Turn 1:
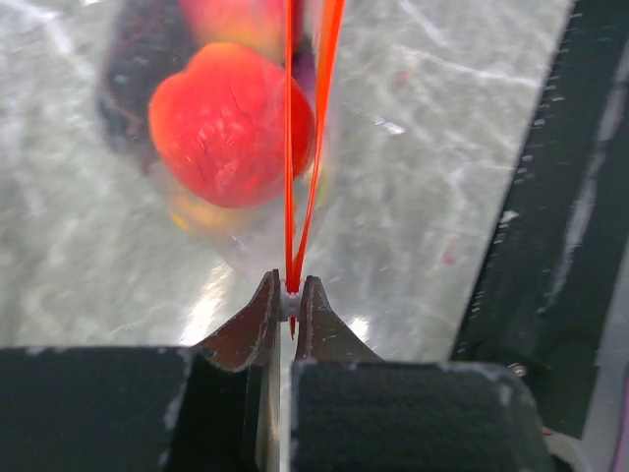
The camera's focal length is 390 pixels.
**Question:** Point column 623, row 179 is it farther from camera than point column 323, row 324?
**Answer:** Yes.

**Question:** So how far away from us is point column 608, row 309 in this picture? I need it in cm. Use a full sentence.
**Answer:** Along the camera's viewing axis, point column 608, row 309 is 34.5 centimeters out.

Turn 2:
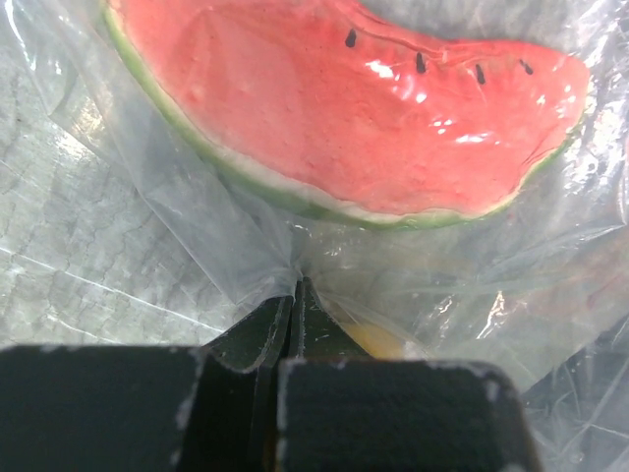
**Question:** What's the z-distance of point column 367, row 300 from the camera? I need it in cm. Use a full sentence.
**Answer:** The scene depth at point column 367, row 300 is 16.7 centimeters.

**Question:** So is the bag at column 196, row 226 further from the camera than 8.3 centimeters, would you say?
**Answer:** Yes.

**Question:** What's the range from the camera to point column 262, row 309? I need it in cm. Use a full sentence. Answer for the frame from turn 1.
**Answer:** Seen from the camera, point column 262, row 309 lies at a depth of 10.6 centimeters.

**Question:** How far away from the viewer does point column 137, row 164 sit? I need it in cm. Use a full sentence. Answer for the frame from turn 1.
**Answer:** The z-distance from the camera to point column 137, row 164 is 32.8 centimeters.

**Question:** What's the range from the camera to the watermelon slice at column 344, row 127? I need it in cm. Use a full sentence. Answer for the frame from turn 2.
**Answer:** The watermelon slice at column 344, row 127 has a depth from the camera of 11.8 centimeters.

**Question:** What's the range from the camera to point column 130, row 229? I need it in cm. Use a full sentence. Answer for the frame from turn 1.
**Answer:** The z-distance from the camera to point column 130, row 229 is 32.2 centimeters.

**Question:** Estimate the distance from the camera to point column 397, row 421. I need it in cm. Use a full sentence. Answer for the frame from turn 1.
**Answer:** The distance between the lens and point column 397, row 421 is 3.0 centimeters.

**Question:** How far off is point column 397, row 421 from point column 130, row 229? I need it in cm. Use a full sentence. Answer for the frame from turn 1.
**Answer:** A straight line from point column 130, row 229 to point column 397, row 421 would be 33.4 centimeters long.

